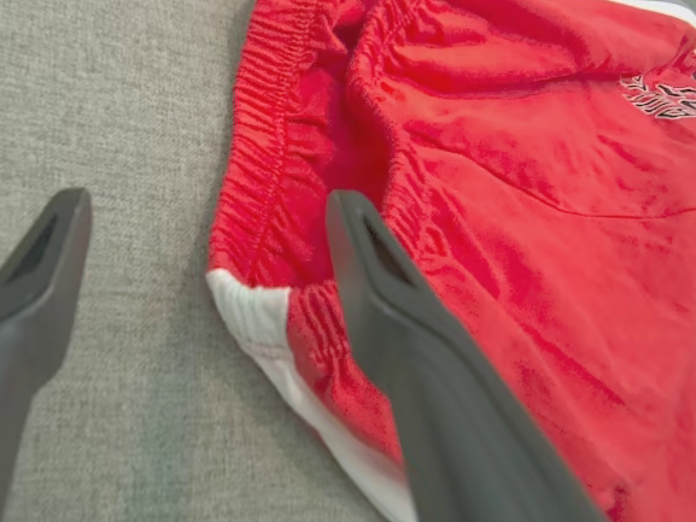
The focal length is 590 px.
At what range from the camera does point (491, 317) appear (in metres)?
0.179

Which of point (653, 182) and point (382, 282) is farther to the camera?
point (653, 182)

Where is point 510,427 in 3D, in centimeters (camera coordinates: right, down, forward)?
(1.7, 1.8, 7.4)

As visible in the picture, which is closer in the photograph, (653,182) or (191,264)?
(191,264)

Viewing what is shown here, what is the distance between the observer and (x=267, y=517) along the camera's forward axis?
143 millimetres

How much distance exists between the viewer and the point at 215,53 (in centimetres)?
15.8

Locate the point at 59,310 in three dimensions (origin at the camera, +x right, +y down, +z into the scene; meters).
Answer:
(-0.040, 0.008, 0.077)

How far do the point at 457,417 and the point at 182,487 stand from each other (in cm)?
7.9

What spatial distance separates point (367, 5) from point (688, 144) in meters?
0.175

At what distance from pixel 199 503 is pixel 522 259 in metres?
0.112

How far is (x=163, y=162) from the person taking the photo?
5.46 inches

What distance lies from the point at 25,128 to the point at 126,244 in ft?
0.115

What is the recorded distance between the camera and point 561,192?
0.229 meters

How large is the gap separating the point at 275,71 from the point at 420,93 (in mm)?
54

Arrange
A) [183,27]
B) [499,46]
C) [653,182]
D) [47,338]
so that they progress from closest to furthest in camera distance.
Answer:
[47,338] < [183,27] < [499,46] < [653,182]

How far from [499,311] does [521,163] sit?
0.198 feet

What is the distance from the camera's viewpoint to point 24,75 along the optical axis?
4.69 inches

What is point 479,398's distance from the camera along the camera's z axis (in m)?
0.076

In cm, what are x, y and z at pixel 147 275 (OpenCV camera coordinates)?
(-4.5, 0.4, 13.0)

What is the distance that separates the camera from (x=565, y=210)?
0.746ft

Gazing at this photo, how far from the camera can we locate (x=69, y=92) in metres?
0.126

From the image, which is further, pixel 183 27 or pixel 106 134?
pixel 183 27

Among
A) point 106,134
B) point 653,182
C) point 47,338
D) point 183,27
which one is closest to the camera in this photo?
point 47,338
